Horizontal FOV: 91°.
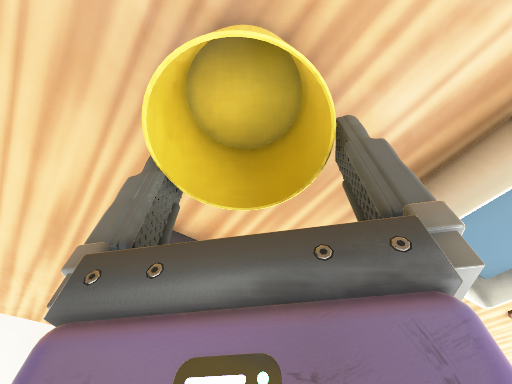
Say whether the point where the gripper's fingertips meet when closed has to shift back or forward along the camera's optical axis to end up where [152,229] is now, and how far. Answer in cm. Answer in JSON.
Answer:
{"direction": "back", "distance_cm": 3.6}

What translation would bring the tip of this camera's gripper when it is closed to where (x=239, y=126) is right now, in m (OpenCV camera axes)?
(-0.011, -0.023, 0.029)

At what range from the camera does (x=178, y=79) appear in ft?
0.466

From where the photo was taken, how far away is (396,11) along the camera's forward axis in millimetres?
146

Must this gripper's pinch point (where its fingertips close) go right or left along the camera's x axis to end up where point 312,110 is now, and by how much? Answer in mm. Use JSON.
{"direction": "right", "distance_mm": 33}

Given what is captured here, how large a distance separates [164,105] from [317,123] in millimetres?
82

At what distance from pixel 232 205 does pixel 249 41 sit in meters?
0.096

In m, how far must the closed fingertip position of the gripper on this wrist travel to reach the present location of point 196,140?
0.044

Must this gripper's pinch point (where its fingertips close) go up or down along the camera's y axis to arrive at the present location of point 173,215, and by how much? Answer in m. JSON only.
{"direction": "down", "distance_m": 0.036}

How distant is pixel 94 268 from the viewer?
70mm

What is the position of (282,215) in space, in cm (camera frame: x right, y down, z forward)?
(2.6, 2.3, 24.9)

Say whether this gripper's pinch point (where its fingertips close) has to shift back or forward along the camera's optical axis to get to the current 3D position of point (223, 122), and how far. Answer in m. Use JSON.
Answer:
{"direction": "forward", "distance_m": 0.027}

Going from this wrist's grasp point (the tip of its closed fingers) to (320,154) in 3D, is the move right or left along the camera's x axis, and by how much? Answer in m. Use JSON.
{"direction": "right", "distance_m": 0.034}

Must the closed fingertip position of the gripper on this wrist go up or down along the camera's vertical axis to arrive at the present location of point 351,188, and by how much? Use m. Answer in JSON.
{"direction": "down", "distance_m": 0.022}

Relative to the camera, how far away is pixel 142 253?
0.071 metres

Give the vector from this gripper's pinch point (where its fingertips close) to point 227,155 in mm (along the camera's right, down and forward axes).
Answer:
(-20, -2, 30)

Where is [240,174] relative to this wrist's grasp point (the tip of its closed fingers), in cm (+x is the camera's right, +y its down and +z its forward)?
(-1.0, 1.2, 1.8)

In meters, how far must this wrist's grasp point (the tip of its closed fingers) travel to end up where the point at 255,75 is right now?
0.050

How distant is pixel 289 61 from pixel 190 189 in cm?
9.8

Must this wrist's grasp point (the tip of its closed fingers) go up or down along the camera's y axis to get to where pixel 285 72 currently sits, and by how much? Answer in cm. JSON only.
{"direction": "up", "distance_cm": 5.1}
